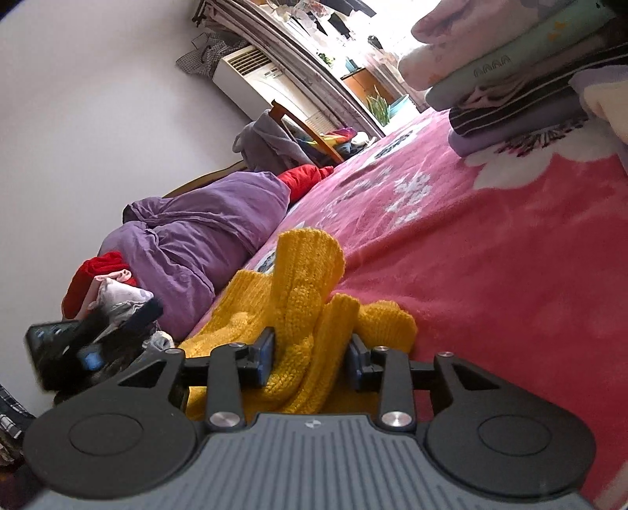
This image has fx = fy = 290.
Pixel x=183, y=377 and the yellow knit at x=305, y=283: which of them is farther from the lens?
Answer:
yellow knit at x=305, y=283
How far are the yellow knit at x=305, y=283 and pixel x=437, y=101 from each other, in cm? Digits only.
Answer:
26.0
Please tell me the depth of pixel x=372, y=29 as seen from the camera. Give it in cm. Digits only.
Answer:
224.8
As seen in the photo, which lies farther from the camera: pixel x=168, y=369 or pixel x=289, y=107?
Answer:
pixel x=289, y=107
Pixel x=134, y=273: how much farther than pixel x=371, y=200, in cm? Digits only.
Answer:
25.5
Quick one: depth of pixel x=437, y=101, in cm? Digits only.
Answer:
25.4
